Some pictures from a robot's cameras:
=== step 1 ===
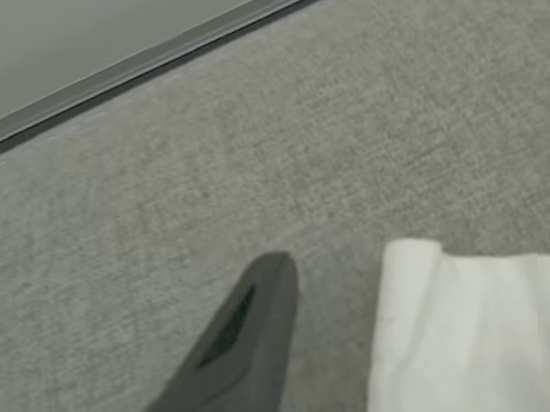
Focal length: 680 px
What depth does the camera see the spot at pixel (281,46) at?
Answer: Approximately 13.8 centimetres.
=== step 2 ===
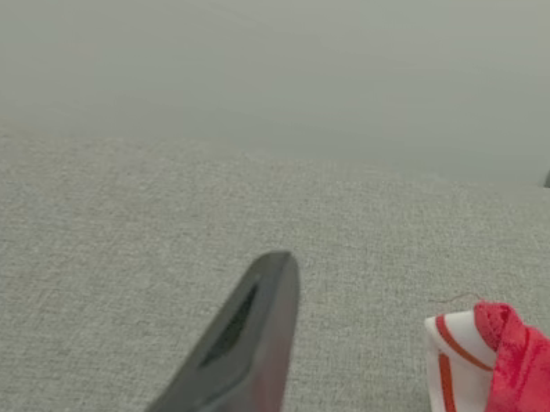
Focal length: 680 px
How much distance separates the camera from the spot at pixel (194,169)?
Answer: Somewhere near 37.8 centimetres.
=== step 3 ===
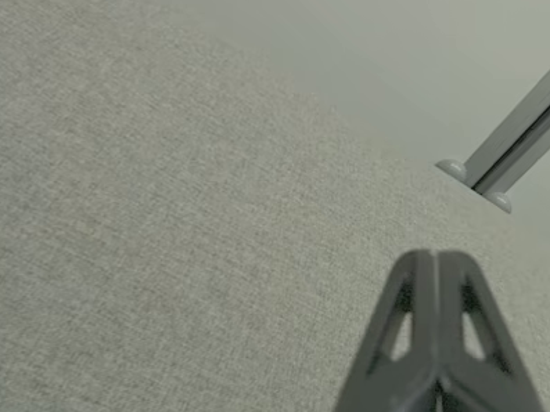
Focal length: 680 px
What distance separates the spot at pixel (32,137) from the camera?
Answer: Depth: 25.8 centimetres.
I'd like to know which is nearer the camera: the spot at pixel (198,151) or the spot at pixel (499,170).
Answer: The closer one is the spot at pixel (198,151).
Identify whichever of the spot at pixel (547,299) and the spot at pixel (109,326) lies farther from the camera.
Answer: the spot at pixel (547,299)
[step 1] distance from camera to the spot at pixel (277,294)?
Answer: Estimated at 9.7 centimetres.
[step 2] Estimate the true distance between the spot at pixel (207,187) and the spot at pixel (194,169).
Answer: Roughly 2.3 centimetres in a straight line.
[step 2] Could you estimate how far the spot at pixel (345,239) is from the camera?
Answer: Maybe 31.4 centimetres.
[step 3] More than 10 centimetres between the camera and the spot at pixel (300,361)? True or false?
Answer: true
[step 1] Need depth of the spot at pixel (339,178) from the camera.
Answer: The spot at pixel (339,178) sits about 11.7 centimetres away.
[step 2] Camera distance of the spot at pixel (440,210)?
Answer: The depth is 34.6 centimetres.
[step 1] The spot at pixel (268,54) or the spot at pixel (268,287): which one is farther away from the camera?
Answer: The spot at pixel (268,54) is the more distant one.
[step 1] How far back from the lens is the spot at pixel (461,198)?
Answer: Somewhere near 10.7 centimetres.
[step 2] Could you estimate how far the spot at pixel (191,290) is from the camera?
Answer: Close to 27.8 centimetres.
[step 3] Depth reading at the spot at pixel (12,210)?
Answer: 23.0 centimetres.
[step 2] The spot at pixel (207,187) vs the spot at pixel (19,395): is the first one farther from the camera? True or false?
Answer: true
